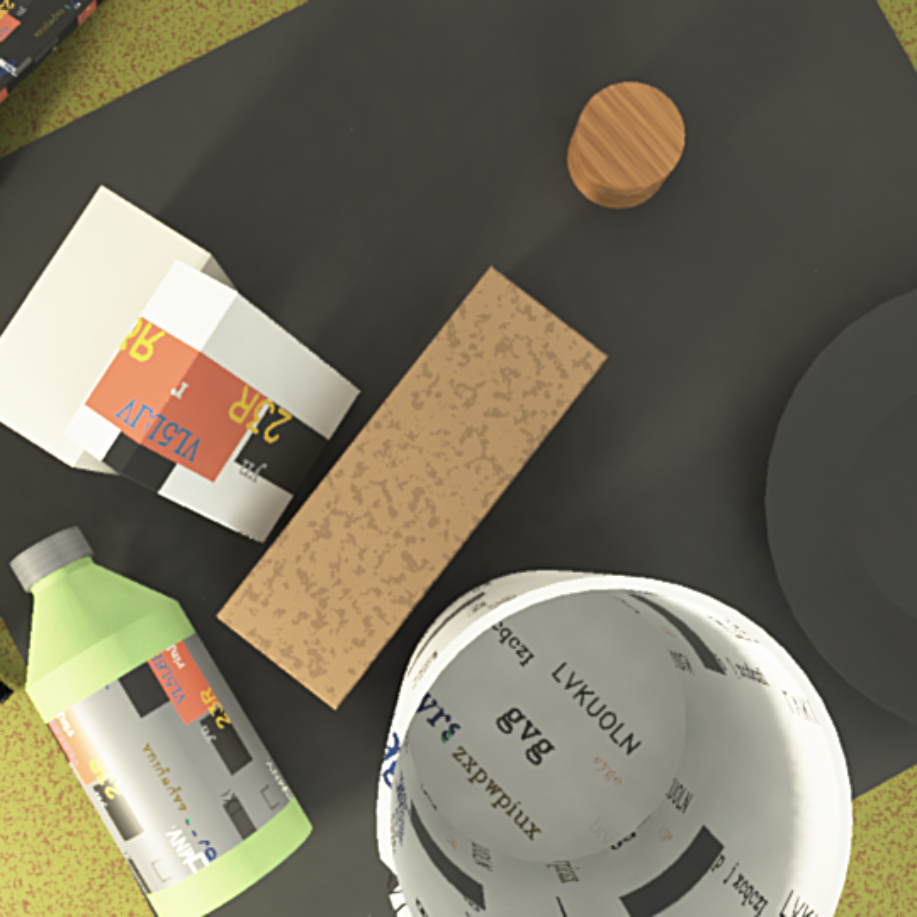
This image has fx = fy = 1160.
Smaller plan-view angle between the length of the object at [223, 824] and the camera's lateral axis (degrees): 58
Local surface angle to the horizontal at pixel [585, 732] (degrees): 0
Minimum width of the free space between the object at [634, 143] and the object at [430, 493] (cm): 6.2
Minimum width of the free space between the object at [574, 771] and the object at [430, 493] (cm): 1.1
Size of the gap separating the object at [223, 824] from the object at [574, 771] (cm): 4.1
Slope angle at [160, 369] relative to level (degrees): 31
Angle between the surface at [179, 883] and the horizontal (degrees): 22
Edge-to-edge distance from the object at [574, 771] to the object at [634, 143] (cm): 16.3
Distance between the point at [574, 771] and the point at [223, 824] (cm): 15.3
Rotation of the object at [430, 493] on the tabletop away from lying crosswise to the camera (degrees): 52
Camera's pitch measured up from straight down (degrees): 4
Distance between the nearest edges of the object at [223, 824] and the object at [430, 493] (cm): 1.4
